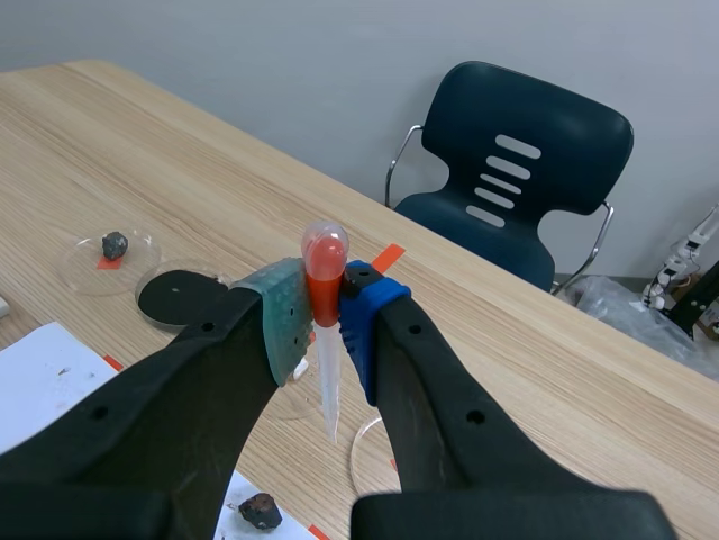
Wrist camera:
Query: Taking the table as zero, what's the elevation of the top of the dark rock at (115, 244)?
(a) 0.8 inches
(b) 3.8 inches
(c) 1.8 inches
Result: a
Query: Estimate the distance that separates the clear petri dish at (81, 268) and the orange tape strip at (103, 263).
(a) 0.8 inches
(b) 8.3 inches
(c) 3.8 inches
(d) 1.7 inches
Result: a
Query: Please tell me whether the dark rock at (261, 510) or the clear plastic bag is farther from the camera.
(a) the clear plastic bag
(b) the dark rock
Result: a
